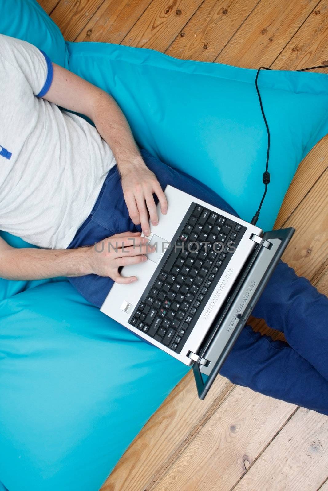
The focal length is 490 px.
the laptop keyboard at (187,276) depth: 100.6 centimetres.
the laptop lid at (238,307) depth from viewpoint: 97.4 centimetres.
viewer distance to the laptop computer at (196,283): 100.0 centimetres.
lens-to-spot at pixel (253,80) distance: 118.9 centimetres.
the spot at pixel (72,379) range from camera: 112.1 centimetres.
the spot at pixel (4,360) depth from viewpoint: 114.9 centimetres.
true distance the laptop keyboard at (187,276) to the laptop lid at (238,307): 12.1 centimetres.
